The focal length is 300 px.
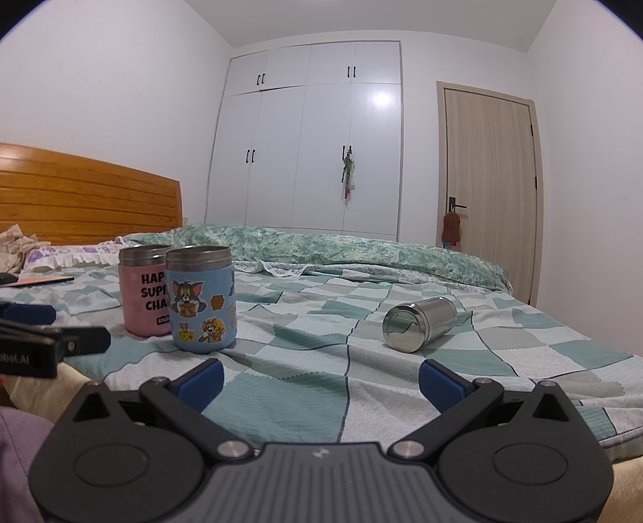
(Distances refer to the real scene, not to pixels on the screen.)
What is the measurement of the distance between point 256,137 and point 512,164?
2220 mm

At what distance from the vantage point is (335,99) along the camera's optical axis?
2211 millimetres

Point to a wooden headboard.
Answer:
[80, 192]

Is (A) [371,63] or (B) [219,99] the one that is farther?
(B) [219,99]

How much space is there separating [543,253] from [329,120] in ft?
6.862

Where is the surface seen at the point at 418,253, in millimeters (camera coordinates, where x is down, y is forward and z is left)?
(-136, 1108, -358)

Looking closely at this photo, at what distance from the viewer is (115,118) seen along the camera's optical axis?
1360 millimetres

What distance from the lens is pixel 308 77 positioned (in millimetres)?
2233

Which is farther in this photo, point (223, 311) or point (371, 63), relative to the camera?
point (371, 63)

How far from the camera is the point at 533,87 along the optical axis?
1.757 meters

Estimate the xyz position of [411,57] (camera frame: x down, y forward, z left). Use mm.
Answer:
(-2058, 2001, -766)

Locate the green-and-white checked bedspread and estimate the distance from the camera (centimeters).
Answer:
(322, 322), 47.9 centimeters

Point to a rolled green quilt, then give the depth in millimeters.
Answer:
[342,249], 1177 millimeters

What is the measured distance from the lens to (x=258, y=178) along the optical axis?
2451mm

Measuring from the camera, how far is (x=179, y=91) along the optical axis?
1.861 metres

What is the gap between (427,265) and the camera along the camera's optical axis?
1.070 m

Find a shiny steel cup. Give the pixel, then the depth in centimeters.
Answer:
[418,324], 35.6 centimeters

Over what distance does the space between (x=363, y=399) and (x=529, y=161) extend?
8.617ft

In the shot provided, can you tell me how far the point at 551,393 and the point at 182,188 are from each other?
8.743 ft

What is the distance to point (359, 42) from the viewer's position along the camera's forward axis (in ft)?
6.813

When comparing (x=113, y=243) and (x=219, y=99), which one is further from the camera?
(x=219, y=99)
